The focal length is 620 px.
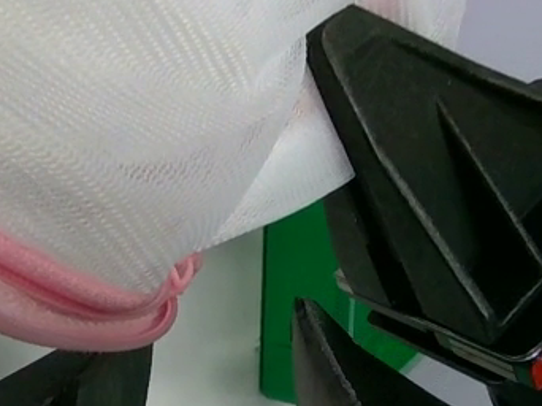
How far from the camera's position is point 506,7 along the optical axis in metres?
0.79

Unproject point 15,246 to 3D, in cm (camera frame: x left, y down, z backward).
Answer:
(3.3, 0.6, -7.9)

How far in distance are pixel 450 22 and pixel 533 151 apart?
0.123 feet

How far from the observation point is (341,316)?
0.37 meters

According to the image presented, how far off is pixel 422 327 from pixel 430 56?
63mm

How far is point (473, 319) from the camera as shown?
136 mm

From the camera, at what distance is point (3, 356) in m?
0.20

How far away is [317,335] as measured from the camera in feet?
0.37

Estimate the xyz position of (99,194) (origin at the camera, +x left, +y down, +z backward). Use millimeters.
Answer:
(24, -1, -84)

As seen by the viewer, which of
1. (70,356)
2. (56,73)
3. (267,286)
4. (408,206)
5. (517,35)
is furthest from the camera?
(517,35)

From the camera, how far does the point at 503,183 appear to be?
0.490 feet

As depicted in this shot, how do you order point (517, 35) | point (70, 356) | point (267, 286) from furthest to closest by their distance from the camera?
1. point (517, 35)
2. point (267, 286)
3. point (70, 356)

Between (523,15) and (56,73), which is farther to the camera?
(523,15)

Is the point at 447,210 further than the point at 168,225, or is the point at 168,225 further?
the point at 447,210

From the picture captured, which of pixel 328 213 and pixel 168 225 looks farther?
pixel 328 213

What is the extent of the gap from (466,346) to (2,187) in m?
0.11

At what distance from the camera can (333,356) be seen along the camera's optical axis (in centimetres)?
10.1

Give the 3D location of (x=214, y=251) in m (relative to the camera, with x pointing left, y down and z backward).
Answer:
(0.031, 0.027, -0.340)

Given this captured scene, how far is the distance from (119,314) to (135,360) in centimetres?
3.4

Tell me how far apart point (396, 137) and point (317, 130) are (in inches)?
0.71

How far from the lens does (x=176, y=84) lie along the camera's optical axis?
8.9cm

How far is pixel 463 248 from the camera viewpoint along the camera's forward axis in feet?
0.47
